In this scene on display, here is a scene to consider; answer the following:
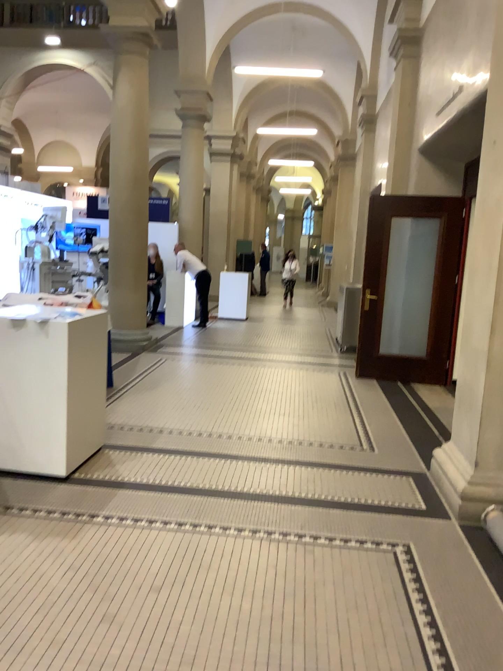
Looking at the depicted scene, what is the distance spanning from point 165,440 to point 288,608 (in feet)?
6.77

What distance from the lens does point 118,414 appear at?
474 centimetres

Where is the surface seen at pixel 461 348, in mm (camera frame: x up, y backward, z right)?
(-135, -3656, 1384)

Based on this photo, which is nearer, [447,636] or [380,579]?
[447,636]

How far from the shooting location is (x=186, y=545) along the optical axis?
2754mm

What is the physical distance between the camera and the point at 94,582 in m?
2.42

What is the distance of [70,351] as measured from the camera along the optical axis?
3.44m

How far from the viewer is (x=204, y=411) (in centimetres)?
500

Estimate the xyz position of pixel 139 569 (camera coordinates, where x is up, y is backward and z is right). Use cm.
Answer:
(-110, -253, -51)

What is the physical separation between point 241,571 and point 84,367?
1.75m

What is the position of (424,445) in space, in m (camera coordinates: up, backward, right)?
(-0.88, -4.16, 1.30)

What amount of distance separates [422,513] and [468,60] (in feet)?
11.1

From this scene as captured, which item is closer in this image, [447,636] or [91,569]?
[447,636]

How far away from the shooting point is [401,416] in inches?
190

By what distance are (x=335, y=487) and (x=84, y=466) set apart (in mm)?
1635

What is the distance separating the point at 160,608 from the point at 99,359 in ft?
6.49

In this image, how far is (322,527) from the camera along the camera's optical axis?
9.87 feet

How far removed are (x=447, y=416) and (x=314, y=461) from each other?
1.48m

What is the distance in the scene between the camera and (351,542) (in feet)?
9.37

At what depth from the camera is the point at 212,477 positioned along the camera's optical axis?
11.7ft
